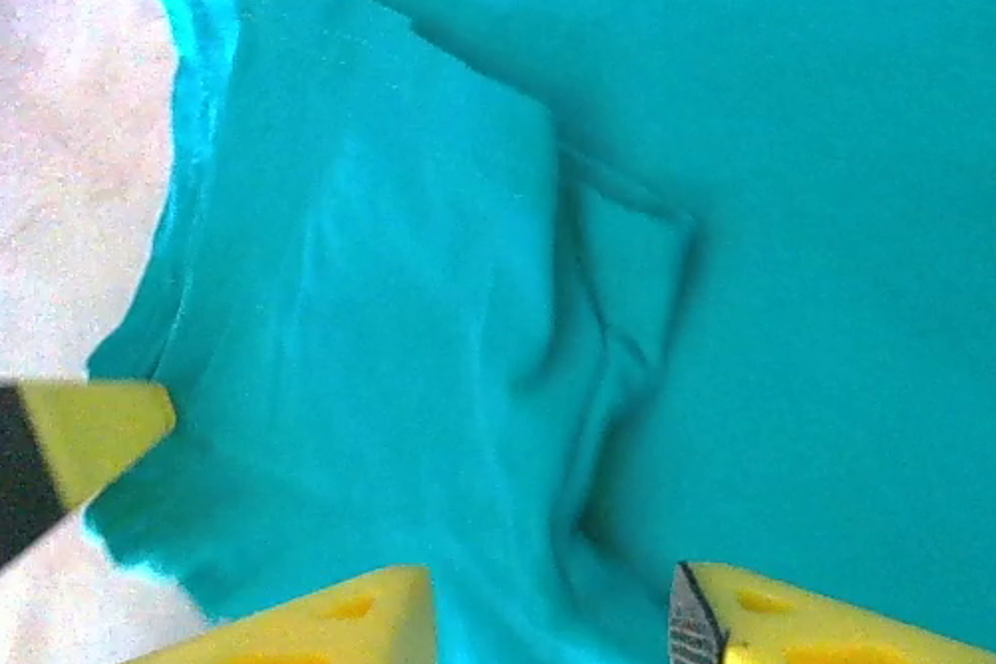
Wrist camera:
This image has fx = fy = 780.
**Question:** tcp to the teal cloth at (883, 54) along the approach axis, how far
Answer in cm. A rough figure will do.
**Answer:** 6

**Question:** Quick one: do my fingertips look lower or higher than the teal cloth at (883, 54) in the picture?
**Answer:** Lower.

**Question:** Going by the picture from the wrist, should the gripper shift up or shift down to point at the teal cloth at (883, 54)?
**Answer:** up

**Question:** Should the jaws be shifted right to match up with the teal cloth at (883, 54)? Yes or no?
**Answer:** Yes.

